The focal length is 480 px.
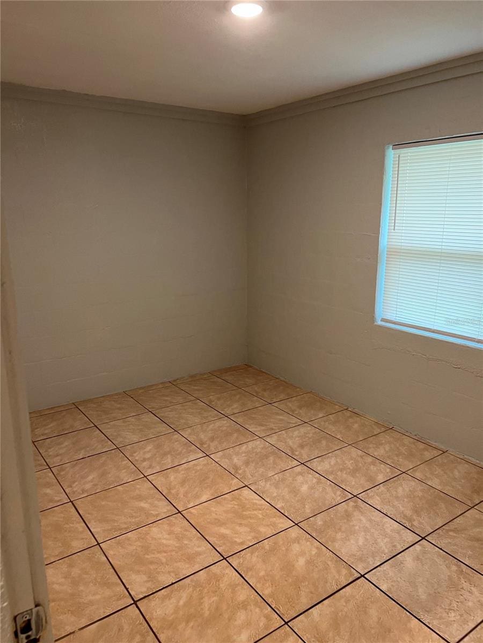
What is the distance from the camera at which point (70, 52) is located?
2.60m

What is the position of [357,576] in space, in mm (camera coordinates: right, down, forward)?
(511, 1121, 2105)

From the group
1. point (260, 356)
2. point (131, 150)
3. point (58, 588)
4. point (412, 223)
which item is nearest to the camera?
point (58, 588)

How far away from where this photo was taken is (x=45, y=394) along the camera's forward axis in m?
3.84

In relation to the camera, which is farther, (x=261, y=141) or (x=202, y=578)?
(x=261, y=141)

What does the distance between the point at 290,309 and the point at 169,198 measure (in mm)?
1434

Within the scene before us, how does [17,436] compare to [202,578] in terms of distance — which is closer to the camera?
[17,436]

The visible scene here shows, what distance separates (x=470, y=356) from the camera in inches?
117

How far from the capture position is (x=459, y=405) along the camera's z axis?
10.2ft

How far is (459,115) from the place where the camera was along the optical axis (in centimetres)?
284

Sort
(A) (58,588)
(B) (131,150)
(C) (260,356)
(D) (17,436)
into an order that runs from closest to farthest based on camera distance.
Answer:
(D) (17,436) < (A) (58,588) < (B) (131,150) < (C) (260,356)

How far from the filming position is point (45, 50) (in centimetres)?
256

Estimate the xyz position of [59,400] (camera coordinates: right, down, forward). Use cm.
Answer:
(-148, 65, 392)

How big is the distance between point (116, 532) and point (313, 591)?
100 centimetres

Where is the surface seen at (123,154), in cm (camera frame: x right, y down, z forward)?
(-95, -135, 386)

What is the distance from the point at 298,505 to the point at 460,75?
261cm

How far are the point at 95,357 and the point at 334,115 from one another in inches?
106

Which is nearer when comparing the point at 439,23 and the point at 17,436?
the point at 17,436

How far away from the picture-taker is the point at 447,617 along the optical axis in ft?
6.25

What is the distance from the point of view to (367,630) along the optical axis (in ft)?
6.02

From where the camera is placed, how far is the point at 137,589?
204 centimetres

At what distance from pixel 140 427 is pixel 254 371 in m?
1.51

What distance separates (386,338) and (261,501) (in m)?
1.53
